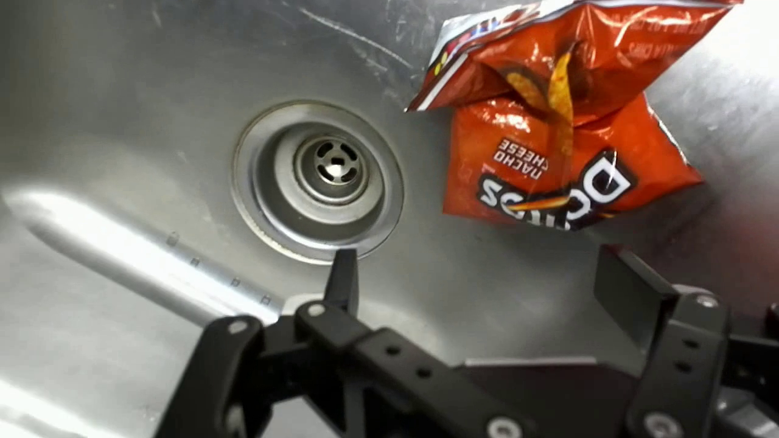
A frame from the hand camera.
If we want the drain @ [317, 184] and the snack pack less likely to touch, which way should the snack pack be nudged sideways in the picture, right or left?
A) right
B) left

A

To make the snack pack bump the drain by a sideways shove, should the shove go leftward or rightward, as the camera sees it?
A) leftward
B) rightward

A

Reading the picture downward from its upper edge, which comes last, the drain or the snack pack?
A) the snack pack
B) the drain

B

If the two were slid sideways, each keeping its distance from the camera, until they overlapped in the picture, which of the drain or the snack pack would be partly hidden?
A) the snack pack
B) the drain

B

